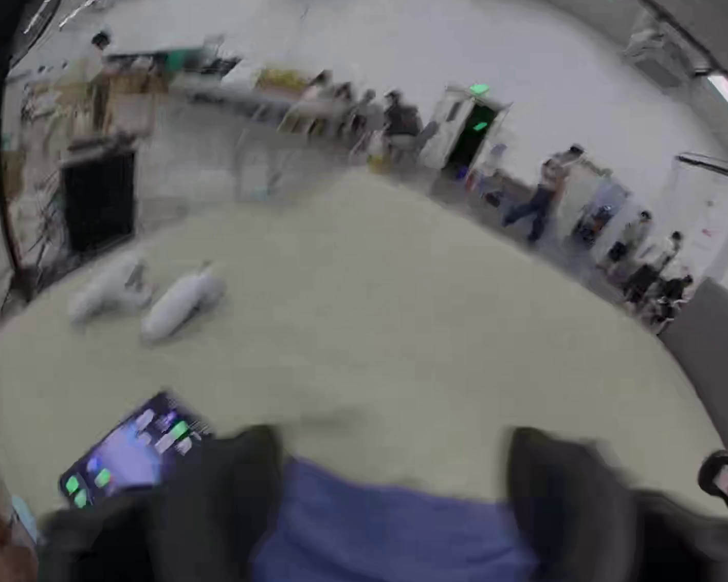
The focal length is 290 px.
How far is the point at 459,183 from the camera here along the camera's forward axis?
6439 mm

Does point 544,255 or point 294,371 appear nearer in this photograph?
point 294,371

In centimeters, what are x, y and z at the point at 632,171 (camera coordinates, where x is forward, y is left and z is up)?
(471.1, -649.4, 310.5)

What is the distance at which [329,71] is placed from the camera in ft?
20.46

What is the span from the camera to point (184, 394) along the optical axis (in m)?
0.27

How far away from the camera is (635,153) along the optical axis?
448.1 centimetres

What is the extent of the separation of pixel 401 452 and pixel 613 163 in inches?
322.85

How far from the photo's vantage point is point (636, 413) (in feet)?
1.54

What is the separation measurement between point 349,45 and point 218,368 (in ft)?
27.39

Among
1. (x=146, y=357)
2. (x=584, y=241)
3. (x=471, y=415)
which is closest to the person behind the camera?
(x=146, y=357)

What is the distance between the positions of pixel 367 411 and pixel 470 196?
611.3 centimetres

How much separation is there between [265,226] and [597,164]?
787.8 cm

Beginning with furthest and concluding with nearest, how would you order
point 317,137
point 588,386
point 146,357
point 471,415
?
point 317,137, point 588,386, point 471,415, point 146,357

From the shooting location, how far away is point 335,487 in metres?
0.23

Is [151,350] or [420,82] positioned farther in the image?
[420,82]

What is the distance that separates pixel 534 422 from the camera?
14.97 inches

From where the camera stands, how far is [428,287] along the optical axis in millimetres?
617

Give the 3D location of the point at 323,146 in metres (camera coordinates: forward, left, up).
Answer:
(4.621, 0.738, 2.478)

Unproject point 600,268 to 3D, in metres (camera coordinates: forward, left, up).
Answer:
(5.387, -5.557, 0.584)

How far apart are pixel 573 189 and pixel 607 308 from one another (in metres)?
6.48

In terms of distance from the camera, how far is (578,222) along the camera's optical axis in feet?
19.68

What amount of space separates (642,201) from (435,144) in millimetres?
5658

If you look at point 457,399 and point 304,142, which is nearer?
point 457,399
